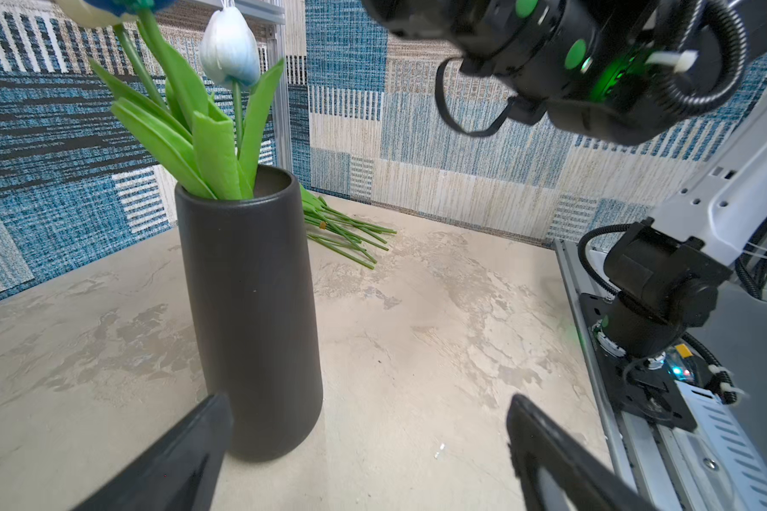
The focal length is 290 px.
How far above or below the gripper's pointing line does the black vase at (246, 260) sit in the in-hand camera? Answer: 0.008 meters up
to reach the flower at (229, 55) the gripper should move how much each direction in its frame Answer: 0.078 meters left; 0.105 meters up; 0.138 meters forward
How far ahead of the fingertips is the black vase at (246, 260), measured along the gripper's pointing direction? Answer: about 0.080 meters
